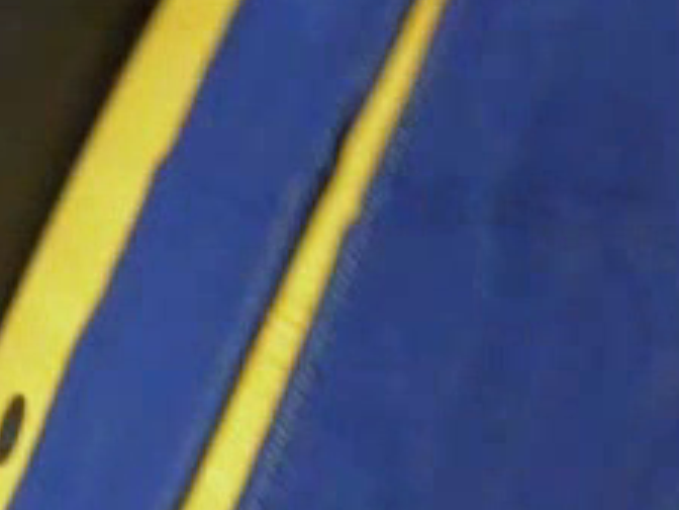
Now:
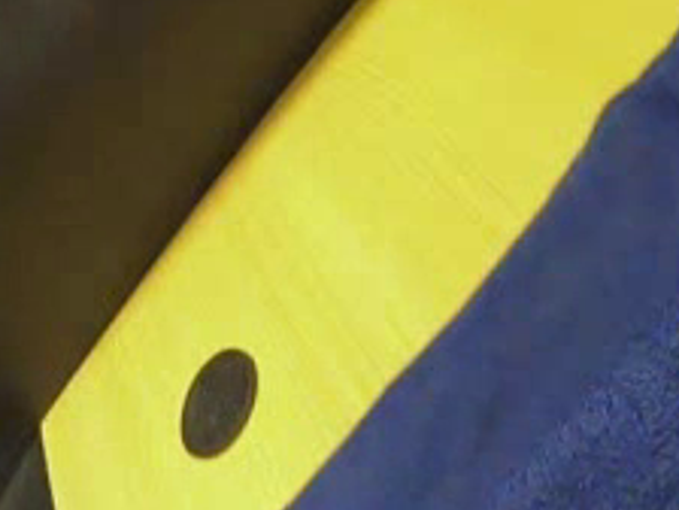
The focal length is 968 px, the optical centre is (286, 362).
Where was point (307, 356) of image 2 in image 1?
[56, 379]
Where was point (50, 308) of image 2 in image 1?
out of view
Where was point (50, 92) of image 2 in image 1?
out of view
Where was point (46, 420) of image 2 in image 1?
out of view
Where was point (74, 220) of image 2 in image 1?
out of view
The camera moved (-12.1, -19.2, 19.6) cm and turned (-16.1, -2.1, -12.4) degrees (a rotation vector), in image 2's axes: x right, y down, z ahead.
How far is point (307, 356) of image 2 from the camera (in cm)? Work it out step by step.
In image 1: (56, 379)
Lens distortion: small
With the camera's turn undone = (56, 379) rotated by (16.1, 2.1, 12.4) degrees = (116, 55)
Parallax in y = 55 - 356 = -301 px
Pixels from centre = 55 - 362 = -307 px
Depth = (focal length * move down - pixels from centre * move ahead) / parallax = (968 * (-19.2) - (-307) * 19.6) / (-301) = (-18585.6 - (-6017.2)) / (-301) = -12568.4 / (-301) = 41.8 cm
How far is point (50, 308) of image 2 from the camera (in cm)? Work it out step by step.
In image 1: out of view, so can't triangulate
Estimated depth ~ 56.7 cm
